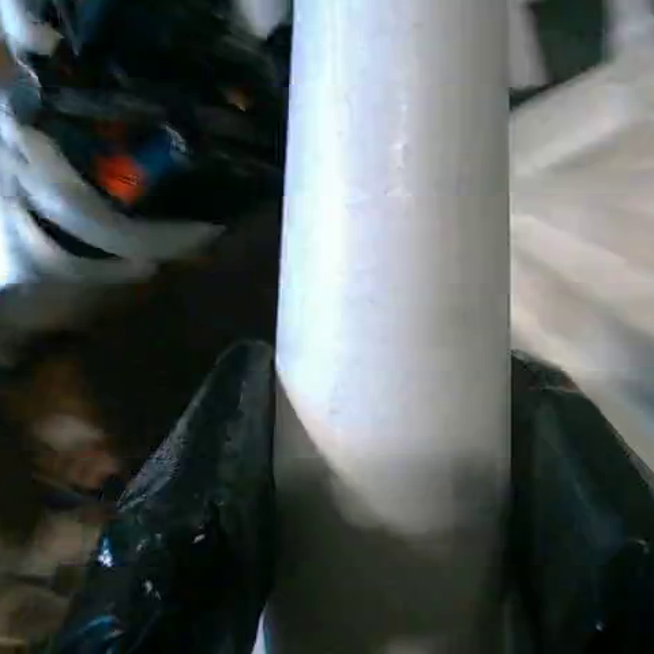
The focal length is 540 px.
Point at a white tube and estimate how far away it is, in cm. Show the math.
Pixel: (393, 337)
Opposite edges: (280, 323), (507, 331)
Size in pixels = sqrt((507 - 280)**2 + (331 - 323)**2) = 227 px
Physical size ~ 3.9 cm
Depth = focal length * physical size / size in pixels = 540 * 3.9 / 227 = 9.3 cm
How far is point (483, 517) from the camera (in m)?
0.085
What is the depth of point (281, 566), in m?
0.087
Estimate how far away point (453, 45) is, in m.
0.093
